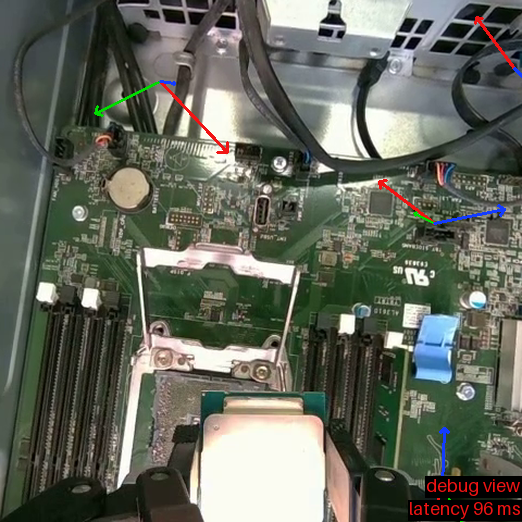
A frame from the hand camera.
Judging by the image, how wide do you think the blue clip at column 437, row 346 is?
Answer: around 17 mm
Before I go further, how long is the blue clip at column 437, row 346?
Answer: around 31 mm
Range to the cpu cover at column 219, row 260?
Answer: around 206 mm
